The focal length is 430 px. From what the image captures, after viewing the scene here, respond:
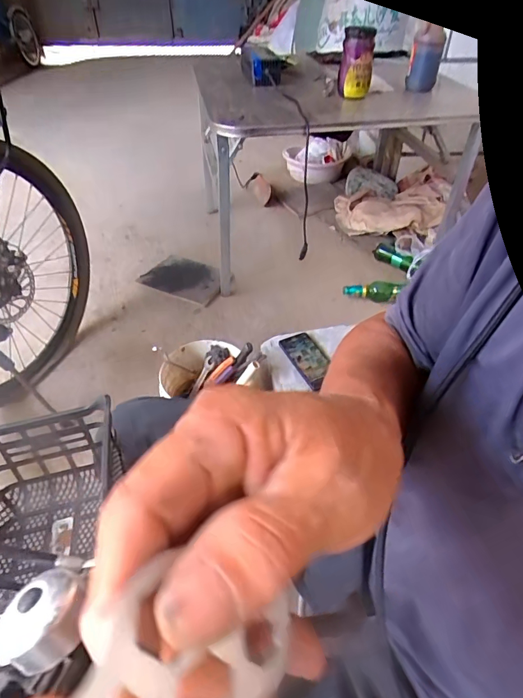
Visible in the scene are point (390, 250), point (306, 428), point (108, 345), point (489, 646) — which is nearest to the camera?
point (306, 428)

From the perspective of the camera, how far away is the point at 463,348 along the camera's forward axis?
25.9 centimetres

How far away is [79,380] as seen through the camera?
114.9 centimetres

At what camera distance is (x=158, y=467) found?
11.6 centimetres

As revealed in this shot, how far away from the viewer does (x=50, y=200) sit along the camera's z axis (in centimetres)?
109.0

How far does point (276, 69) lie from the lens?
1.195 metres

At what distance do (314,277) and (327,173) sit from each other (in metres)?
0.654

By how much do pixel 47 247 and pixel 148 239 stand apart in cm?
64.2

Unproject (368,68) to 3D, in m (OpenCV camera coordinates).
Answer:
(0.263, -0.687, 1.048)

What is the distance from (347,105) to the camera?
1077 mm

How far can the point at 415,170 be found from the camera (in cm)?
165.9

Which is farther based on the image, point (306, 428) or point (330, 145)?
point (330, 145)

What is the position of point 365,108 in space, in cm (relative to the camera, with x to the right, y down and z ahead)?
(26.4, -61.0, 108.6)

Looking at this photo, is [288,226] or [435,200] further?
[288,226]

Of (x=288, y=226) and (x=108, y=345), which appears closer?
(x=108, y=345)

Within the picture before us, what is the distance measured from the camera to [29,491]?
1.655ft

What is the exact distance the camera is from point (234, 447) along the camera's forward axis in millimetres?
127

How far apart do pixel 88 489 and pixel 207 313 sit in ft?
3.109

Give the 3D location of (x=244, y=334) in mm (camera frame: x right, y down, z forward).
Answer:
(-56, -49, 1401)

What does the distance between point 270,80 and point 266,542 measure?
132.7 centimetres

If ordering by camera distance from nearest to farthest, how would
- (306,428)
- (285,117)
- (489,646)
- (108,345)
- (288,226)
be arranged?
(306,428)
(489,646)
(285,117)
(108,345)
(288,226)

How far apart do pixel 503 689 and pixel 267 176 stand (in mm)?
2106

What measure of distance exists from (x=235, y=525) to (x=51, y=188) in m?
1.192
